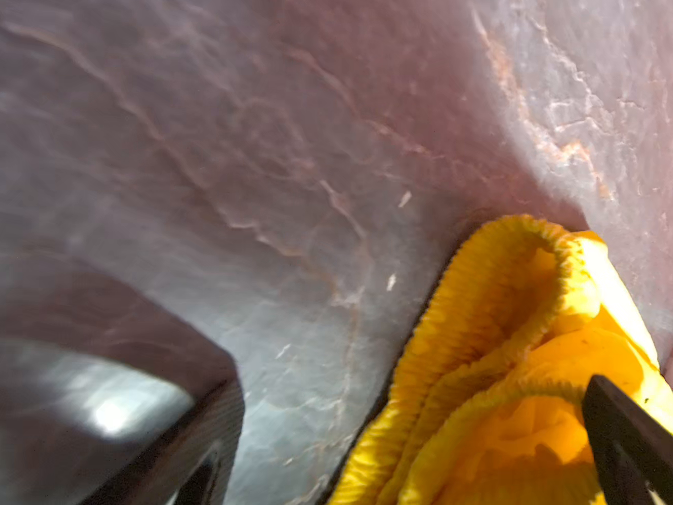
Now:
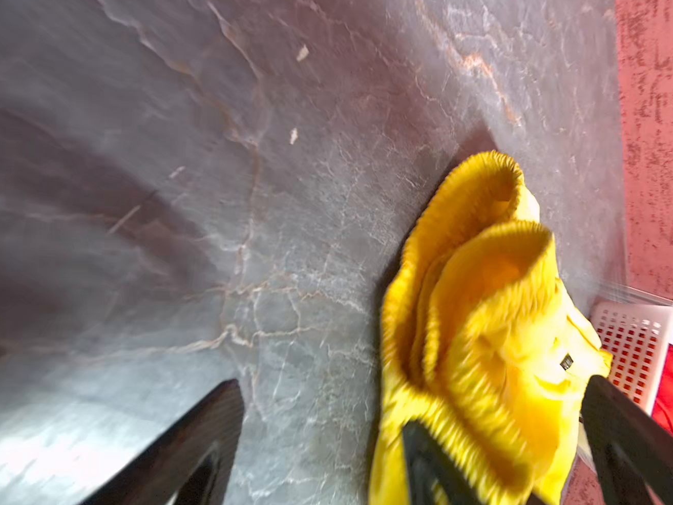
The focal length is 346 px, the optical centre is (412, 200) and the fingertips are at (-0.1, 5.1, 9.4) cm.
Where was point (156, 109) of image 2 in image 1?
[267, 298]
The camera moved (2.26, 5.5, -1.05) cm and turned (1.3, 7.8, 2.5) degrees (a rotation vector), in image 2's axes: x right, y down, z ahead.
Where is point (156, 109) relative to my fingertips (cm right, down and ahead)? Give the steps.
Same point in image 1: (267, 298)
Lens distortion: small
Corrected for the turn = (267, 298) rotated by (-1.3, -7.8, -2.5) degrees = (212, 322)
Parallax in y = 322 - 109 = 213 px
Pixels from centre = 322 - 200 = 122 px
Depth = (focal length × move down - pixels from centre × move ahead) / parallax = (346 × 5.5 - 122 × (-1.05)) / 213 = (1903 - (-128.1)) / 213 = 2031.1 / 213 = 9.5 cm
Right of the camera ≈ -7.1 cm
Down from the camera ≈ -2.3 cm
From the fingertips = (right, down, depth) - fingertips = (-7.1, -2.3, 9.5) - (-0.1, 5.1, 9.4) = (-7.0, -7.4, 0.1) cm
Between the fingers? no
